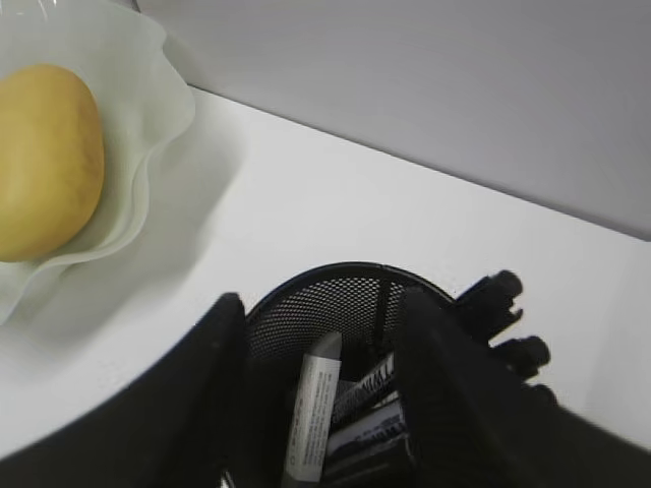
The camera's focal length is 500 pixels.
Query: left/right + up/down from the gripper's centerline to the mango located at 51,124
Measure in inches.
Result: 5.2 inches left / 0.6 inches up
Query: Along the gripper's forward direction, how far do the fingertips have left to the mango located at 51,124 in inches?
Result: 6.0 inches
